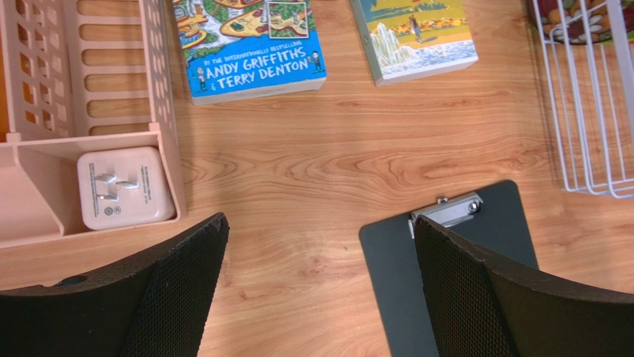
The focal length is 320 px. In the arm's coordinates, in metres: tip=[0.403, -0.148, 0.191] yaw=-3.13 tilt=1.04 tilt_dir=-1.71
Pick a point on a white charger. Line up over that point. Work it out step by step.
White charger: at (124, 190)
Spot straight below the gripper: (275, 224)
Error right in the picture ≈ -0.118 m
Error up in the picture ≈ 0.022 m
Picture right, in the arm's axes = (cos(yaw), sin(yaw)) = (cos(-3.13), sin(-3.13)) = (-1.000, -0.012)
Picture up, in the arm's axes = (-sin(yaw), cos(yaw)) = (0.012, -1.000)
Move = error right × picture right + error up × picture up = -0.118 × (-1.000, -0.012) + 0.022 × (0.012, -1.000) = (0.118, -0.021) m
Goal = tip + move = (0.403, -0.148) + (0.118, -0.021) = (0.521, -0.169) m
Length of the move = √(0.118² + (-0.021)²) = 0.120 m
Lined up already (within 0.02 m)? 0.120 ≥ 0.02, so no
